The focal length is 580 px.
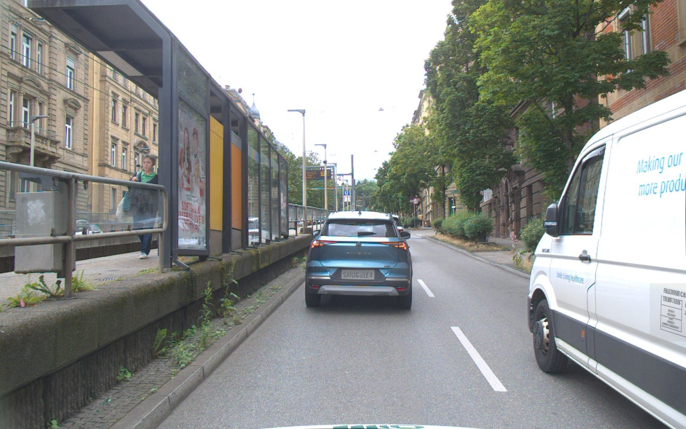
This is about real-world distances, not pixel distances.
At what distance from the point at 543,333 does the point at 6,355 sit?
4779 millimetres

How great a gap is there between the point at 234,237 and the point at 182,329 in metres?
3.10

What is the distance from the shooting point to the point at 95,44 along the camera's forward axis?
25.6ft

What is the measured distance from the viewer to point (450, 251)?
2518cm

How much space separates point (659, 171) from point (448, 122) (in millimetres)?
22354

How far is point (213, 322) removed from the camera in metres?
6.48

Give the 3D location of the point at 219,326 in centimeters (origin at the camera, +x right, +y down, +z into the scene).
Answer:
(-144, 124, 648)

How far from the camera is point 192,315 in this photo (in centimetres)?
653

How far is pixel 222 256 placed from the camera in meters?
8.39

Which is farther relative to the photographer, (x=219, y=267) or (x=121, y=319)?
(x=219, y=267)

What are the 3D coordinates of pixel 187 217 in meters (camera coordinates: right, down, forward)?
(-1.92, 0.07, 6.86)

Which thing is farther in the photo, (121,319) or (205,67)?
(205,67)

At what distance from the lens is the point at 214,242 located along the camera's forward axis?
815 cm

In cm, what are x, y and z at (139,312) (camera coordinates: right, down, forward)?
(-176, 81, 486)

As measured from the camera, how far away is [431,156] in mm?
37031

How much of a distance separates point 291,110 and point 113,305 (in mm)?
16209

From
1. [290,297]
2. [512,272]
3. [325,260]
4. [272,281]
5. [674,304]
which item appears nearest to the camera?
[674,304]

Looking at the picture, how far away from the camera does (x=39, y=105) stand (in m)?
36.8

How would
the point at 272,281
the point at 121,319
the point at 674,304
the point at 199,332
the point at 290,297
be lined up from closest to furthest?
the point at 674,304
the point at 121,319
the point at 199,332
the point at 290,297
the point at 272,281

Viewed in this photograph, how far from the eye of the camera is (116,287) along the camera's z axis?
4908 millimetres

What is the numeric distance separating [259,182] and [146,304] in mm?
6780

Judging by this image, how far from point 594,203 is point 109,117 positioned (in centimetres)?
4671

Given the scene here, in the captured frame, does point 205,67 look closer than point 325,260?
Yes
